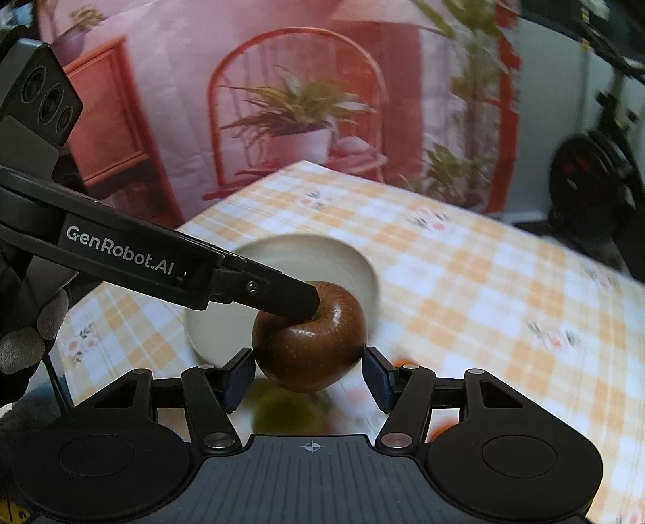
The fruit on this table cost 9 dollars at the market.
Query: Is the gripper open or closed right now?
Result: Open, with its fingers apart
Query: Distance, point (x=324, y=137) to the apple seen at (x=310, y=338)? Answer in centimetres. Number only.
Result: 62.9
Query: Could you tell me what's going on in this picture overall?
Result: A black gripper has its two fingers on either side of a brownish apple above a table with a checked, floral cloth. A pale round plate sits just behind the apple. In the background, a reddish backdrop shows a chair and potted plants, and a piece of dark equipment stands on the right.
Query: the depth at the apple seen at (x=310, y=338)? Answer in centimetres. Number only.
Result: 13.0
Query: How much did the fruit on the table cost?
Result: 9 dollars
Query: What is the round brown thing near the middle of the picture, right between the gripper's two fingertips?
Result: A shiny brownish apple
